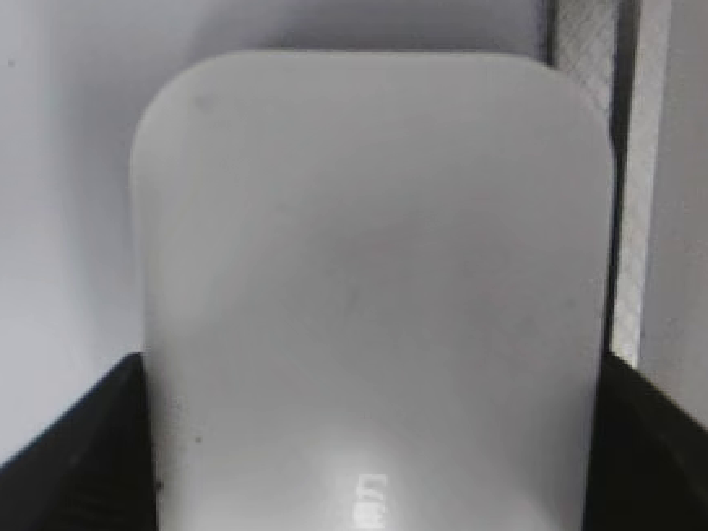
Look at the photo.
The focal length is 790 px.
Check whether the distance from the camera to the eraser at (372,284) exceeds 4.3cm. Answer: Yes.
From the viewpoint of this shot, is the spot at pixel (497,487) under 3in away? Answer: No.
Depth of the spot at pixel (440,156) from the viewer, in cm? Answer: Maybe 10.1cm.
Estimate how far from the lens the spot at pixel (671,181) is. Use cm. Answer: About 14.7cm.
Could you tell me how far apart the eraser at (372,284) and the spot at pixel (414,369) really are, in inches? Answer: 0.5in or so.
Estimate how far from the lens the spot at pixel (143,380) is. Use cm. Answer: Roughly 10.9cm from the viewpoint.
